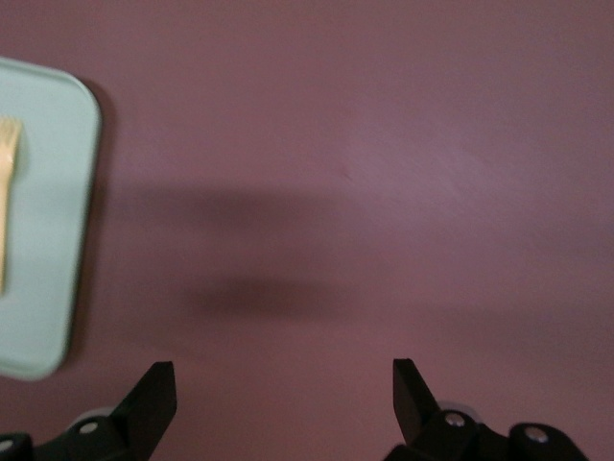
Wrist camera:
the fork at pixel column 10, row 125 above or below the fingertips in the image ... above
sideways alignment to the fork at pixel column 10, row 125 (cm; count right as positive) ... -24.5
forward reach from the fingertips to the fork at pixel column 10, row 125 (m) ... 0.171
